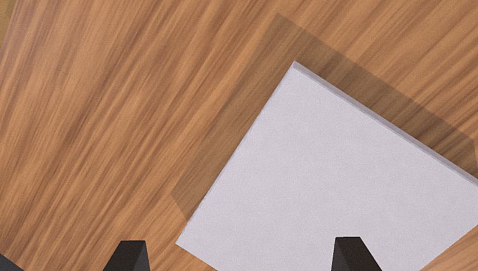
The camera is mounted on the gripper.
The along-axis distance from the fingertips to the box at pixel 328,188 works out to 2.5 inches.
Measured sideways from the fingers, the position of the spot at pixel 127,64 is 2.8 inches to the left.
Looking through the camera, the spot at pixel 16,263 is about 11.1 inches away.
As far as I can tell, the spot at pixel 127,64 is 7.4 inches from the camera.
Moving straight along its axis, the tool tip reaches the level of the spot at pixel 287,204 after 2.7 inches.
